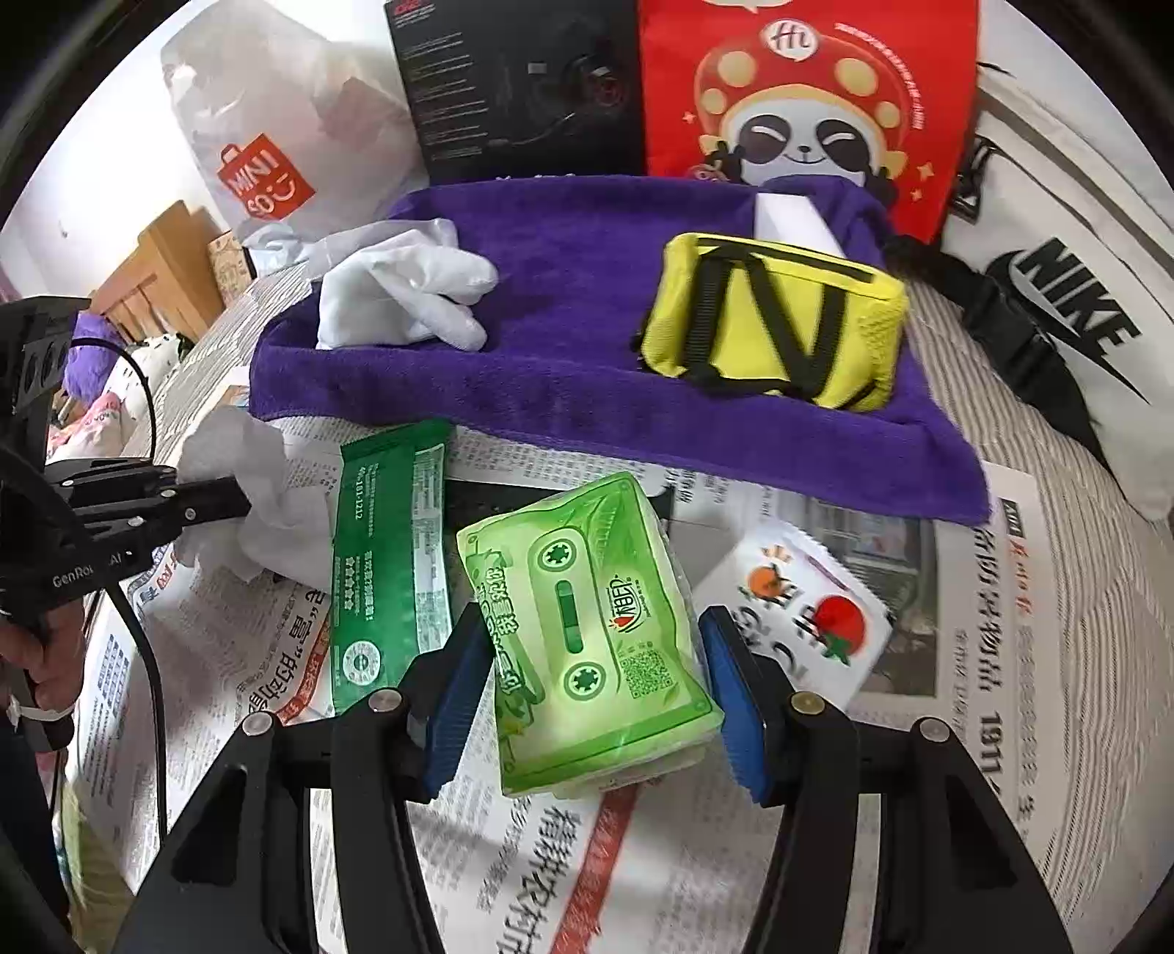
* **the green tissue pack at <588, 632> physical width:** 4.8 centimetres
* **the fruit-printed sachet at <800, 617>-the newspaper at <588, 867> closer to camera:** the newspaper
* **further back: the green sachet at <389, 558> or the green tissue pack at <588, 632>:** the green sachet
